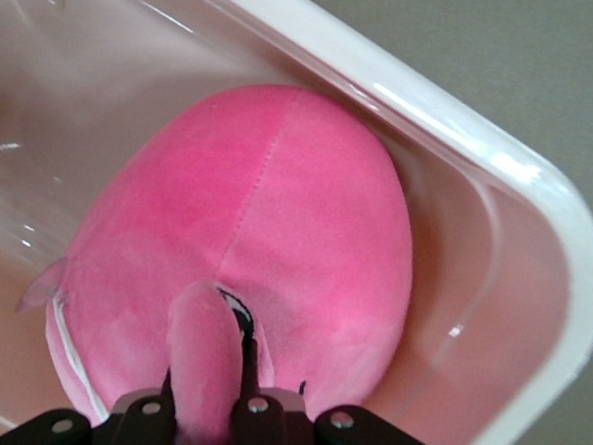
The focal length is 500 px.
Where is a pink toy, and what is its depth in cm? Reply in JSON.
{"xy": [265, 195], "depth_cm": 18.6}
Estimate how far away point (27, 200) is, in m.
0.317
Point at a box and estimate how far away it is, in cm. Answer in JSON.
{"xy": [29, 18], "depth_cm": 28.7}
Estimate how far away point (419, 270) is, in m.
0.266
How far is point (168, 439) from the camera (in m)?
0.107
